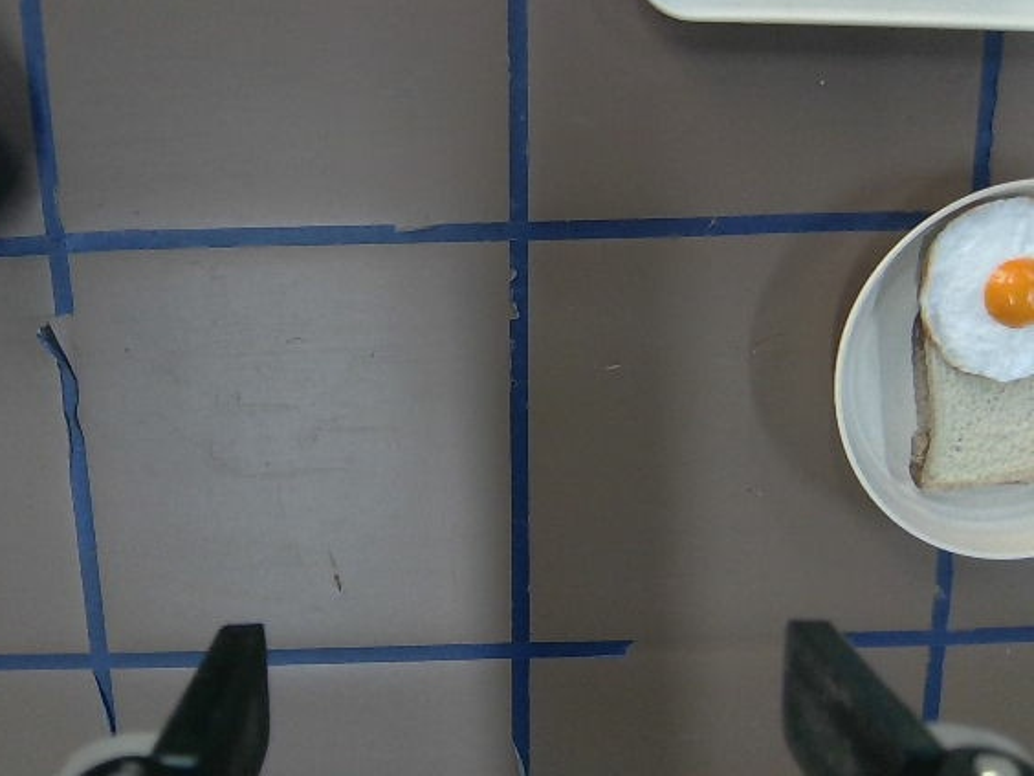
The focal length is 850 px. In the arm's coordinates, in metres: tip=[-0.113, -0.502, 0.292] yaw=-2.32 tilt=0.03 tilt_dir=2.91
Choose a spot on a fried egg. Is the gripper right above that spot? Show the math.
Fried egg: pixel (979, 272)
Spot straight below the gripper: (471, 370)
Offset right in the picture ≈ 0.255 m
Offset up in the picture ≈ 0.049 m
Picture right, in the arm's axes = (cos(yaw), sin(yaw)) = (cos(-2.32), sin(-2.32)) = (-0.681, -0.732)
Picture up, in the arm's axes = (-sin(yaw), cos(yaw)) = (0.732, -0.681)
Move = offset right × picture right + offset up × picture up = 0.255 × (-0.681, -0.732) + 0.049 × (0.732, -0.681) = (-0.138, -0.220) m
Goal = tip + move = (-0.113, -0.502) + (-0.138, -0.220) = (-0.251, -0.722) m
Length of the move = √((-0.138)² + (-0.220)²) = 0.260 m
Lined up (within 0.02 m)? 0.260 ≥ 0.02, so no
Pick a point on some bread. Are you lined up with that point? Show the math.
Bread: pixel (974, 437)
Spot straight below the gripper: (471, 370)
Offset right in the picture ≈ 0.266 m
Offset up in the picture ≈ -0.039 m
Picture right, in the arm's axes = (cos(yaw), sin(yaw)) = (cos(-2.32), sin(-2.32)) = (-0.681, -0.732)
Picture up, in the arm's axes = (-sin(yaw), cos(yaw)) = (0.732, -0.681)
Move = offset right × picture right + offset up × picture up = 0.266 × (-0.681, -0.732) + (-0.039) × (0.732, -0.681) = (-0.210, -0.168) m
Goal = tip + move = (-0.113, -0.502) + (-0.210, -0.168) = (-0.323, -0.670) m
Length of the move = √((-0.210)² + (-0.168)²) = 0.269 m
Lined up (within 0.02 m)? 0.269 ≥ 0.02, so no
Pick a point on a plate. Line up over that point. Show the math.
Plate: pixel (987, 523)
Spot straight below the gripper: (471, 370)
Offset right in the picture ≈ 0.282 m
Offset up in the picture ≈ -0.092 m
Picture right, in the arm's axes = (cos(yaw), sin(yaw)) = (cos(-2.32), sin(-2.32)) = (-0.681, -0.732)
Picture up, in the arm's axes = (-sin(yaw), cos(yaw)) = (0.732, -0.681)
Move = offset right × picture right + offset up × picture up = 0.282 × (-0.681, -0.732) + (-0.092) × (0.732, -0.681) = (-0.259, -0.144) m
Goal = tip + move = (-0.113, -0.502) + (-0.259, -0.144) = (-0.372, -0.646) m
Length of the move = √((-0.259)² + (-0.144)²) = 0.296 m
Lined up before the move (within 0.02 m)? 0.296 ≥ 0.02, so no
